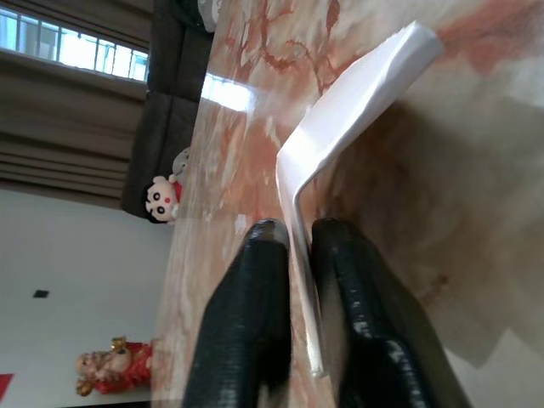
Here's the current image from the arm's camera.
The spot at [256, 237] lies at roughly 83 mm from the camera.
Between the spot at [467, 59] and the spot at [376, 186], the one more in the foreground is the spot at [467, 59].
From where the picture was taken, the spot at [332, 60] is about 197 mm away.
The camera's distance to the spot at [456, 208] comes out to 105 mm.
